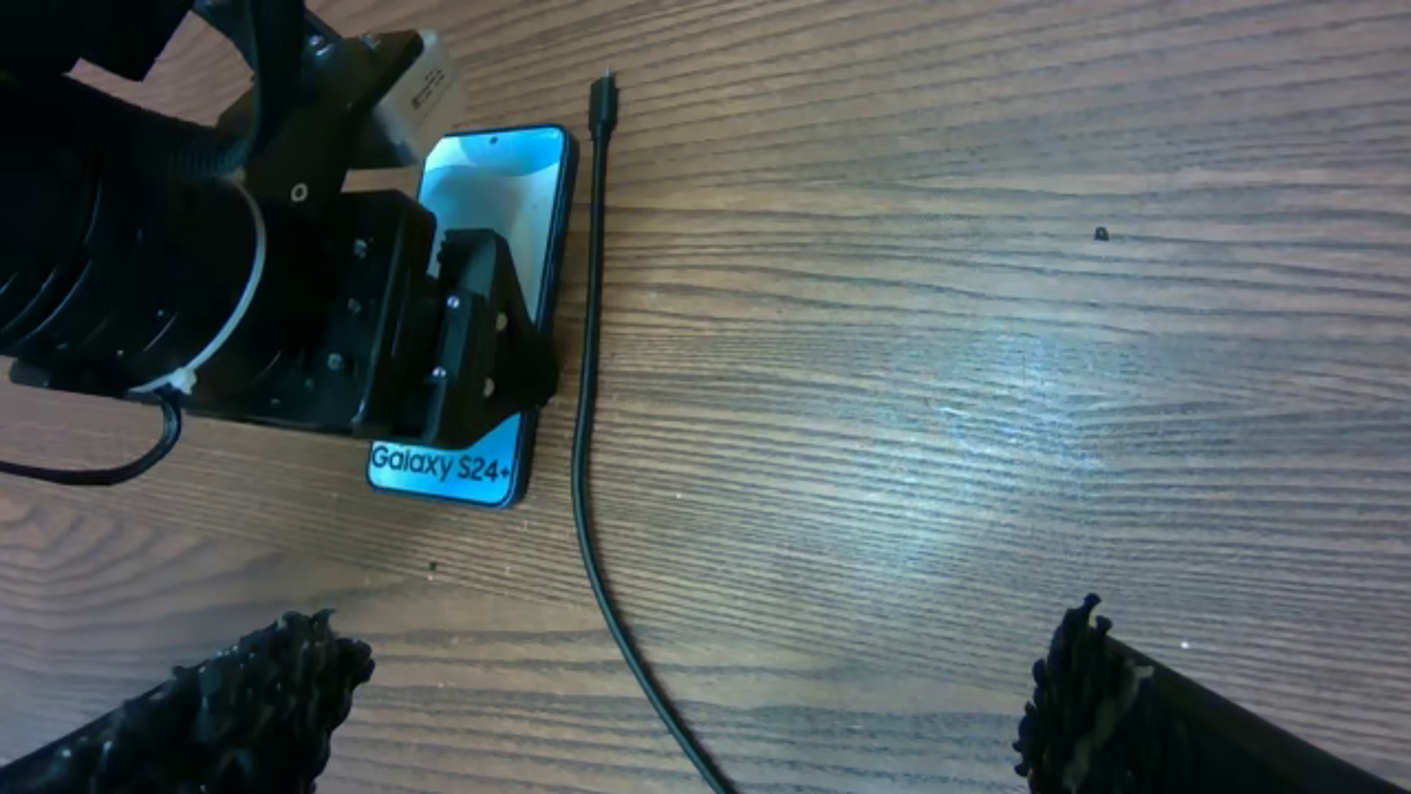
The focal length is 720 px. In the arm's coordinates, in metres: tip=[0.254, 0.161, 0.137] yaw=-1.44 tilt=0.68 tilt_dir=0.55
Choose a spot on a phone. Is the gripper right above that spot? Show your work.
Phone: pixel (497, 175)
Going straight down, the gripper lands at: (845, 581)
Offset right in the image ≈ -0.137 m
Offset up in the image ≈ 0.162 m
Image right, in the arm's axes = (cos(yaw), sin(yaw)) = (cos(-1.44), sin(-1.44)) = (0.130, -0.991)
Image up, in the arm's axes = (-sin(yaw), cos(yaw)) = (0.991, 0.130)
Move = offset right · image right + offset up · image up = -0.137 · (0.130, -0.991) + 0.162 · (0.991, 0.130) = (0.143, 0.157) m
Goal = tip + move = (0.254, 0.161) + (0.143, 0.157) = (0.397, 0.318) m
Distance to move = √(0.143² + 0.157²) = 0.212 m
Lined up (within 0.02 m)? 0.212 ≥ 0.02, so no
